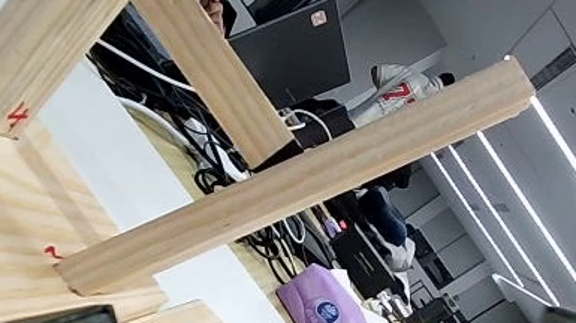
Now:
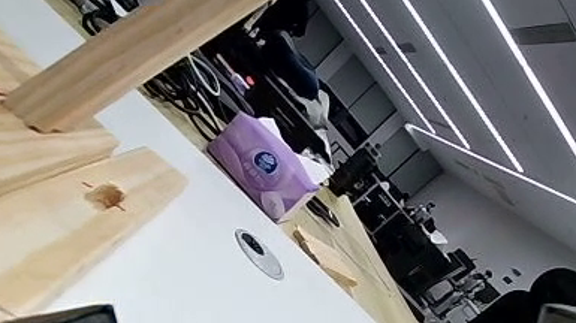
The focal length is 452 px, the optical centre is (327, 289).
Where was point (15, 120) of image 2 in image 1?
[60, 284]
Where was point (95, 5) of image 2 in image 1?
[209, 163]
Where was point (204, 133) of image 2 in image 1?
[278, 277]
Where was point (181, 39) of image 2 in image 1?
[228, 231]
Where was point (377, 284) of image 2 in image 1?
out of view
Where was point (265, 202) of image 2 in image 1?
out of view
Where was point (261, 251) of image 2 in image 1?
out of view
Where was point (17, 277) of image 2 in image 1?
out of view
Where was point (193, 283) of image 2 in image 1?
out of view
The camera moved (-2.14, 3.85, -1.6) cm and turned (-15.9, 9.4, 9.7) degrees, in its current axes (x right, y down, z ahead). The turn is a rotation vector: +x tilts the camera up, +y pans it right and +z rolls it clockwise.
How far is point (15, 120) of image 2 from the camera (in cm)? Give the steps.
Same point in image 1: (60, 284)
Lens distortion: small
Without the rotation = (60, 284) rotated by (15.9, -9.4, -9.7) degrees = (-70, 207)
Shift in y = 207 - 120 = 87 px
Pixels from centre = 207 - 289 = -82 px
Depth = (focal length * move down - pixels from centre * move ahead) / shift = (452 * 3.85 - (-82) * (-1.6)) / 87 = (1740.2 - 131.2) / 87 = 1609 / 87 = 18.5 cm
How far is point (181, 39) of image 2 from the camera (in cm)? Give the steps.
Same point in image 1: (228, 231)
Lens distortion: small
Without the rotation = (228, 231) rotated by (15.9, -9.4, -9.7) degrees = (114, 116)
Shift in y = 116 - 39 = 77 px
Pixels from centre = 116 - 289 = -173 px
Depth = (focal length * move down - pixels from centre * move ahead) / shift = (452 * 3.85 - (-173) * (-1.6)) / 77 = (1740.2 - 276.8) / 77 = 1463.4 / 77 = 19.0 cm
